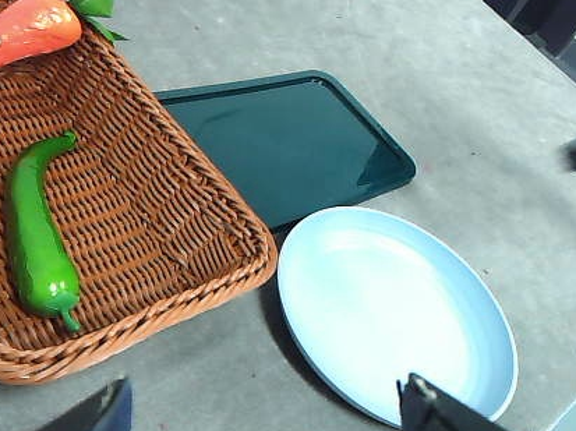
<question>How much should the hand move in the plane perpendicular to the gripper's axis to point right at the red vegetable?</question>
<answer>Left by 0.155 meters, up by 0.076 meters</answer>
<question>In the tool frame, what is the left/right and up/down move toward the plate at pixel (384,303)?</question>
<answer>Right by 0.091 meters, down by 0.129 meters</answer>
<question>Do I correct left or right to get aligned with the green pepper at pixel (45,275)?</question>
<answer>Left</answer>
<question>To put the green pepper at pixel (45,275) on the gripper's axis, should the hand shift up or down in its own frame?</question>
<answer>Down</answer>
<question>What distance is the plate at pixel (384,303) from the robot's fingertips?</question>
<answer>0.379 meters</answer>
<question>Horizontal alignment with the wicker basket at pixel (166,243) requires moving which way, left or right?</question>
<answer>Left</answer>
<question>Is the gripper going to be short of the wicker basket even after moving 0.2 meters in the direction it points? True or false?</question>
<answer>True</answer>
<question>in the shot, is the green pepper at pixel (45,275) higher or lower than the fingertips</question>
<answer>Higher</answer>
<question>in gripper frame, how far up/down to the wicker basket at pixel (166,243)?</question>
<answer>Down by 0.062 meters</answer>
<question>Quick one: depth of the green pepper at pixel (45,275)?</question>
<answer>0.345 meters</answer>
